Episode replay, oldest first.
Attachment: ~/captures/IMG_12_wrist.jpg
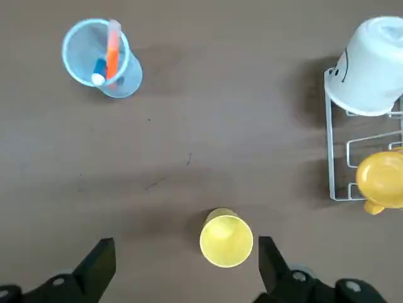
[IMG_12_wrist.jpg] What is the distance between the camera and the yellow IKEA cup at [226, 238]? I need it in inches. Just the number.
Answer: 15.6
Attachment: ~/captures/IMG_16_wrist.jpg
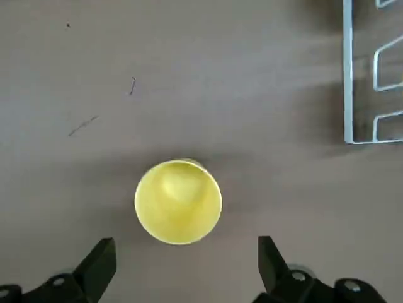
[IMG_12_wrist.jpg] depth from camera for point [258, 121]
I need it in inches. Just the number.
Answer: 16.6
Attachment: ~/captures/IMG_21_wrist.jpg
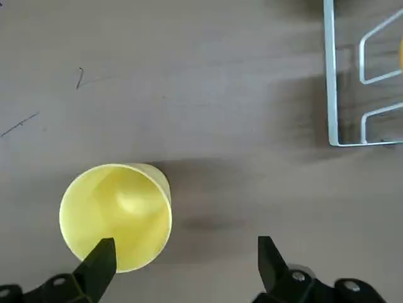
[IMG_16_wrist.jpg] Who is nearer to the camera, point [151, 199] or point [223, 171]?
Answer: point [151, 199]
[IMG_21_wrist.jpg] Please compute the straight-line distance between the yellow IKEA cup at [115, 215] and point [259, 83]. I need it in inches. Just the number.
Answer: 7.3
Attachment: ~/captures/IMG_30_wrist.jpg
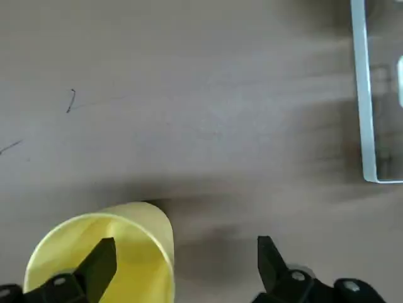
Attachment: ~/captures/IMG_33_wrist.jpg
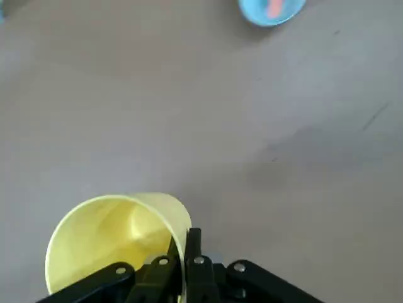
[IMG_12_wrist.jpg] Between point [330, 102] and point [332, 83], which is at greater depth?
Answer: point [330, 102]
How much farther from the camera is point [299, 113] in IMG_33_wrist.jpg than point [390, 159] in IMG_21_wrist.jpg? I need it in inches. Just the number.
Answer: 2.8
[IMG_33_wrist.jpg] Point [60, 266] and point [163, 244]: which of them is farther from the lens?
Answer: point [163, 244]
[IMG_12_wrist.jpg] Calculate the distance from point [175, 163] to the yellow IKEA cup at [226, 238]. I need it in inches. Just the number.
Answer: 5.9
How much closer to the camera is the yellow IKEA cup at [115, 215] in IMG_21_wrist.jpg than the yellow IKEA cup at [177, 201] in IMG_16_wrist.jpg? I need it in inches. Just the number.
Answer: 2.7
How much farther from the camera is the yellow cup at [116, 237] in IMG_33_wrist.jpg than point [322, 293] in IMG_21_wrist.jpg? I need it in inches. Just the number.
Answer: 3.6
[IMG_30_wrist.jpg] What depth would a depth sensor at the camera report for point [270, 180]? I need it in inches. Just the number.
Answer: 8.0
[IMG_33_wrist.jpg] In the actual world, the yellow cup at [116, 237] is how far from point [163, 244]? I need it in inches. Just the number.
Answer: 1.5
